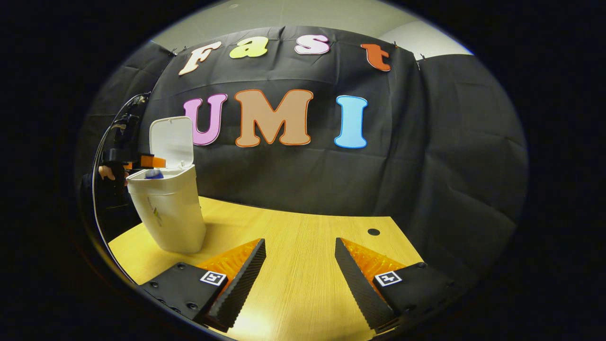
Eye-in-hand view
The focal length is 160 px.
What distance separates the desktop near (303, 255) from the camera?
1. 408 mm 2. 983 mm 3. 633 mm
1

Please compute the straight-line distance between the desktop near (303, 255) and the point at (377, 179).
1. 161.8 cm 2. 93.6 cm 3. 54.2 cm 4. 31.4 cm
3

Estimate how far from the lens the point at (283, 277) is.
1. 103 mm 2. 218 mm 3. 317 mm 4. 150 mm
3

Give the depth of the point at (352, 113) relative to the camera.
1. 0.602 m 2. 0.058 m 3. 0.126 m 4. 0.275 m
1

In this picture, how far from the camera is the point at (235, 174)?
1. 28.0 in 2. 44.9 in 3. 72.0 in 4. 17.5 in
1

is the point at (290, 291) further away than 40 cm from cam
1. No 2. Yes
1

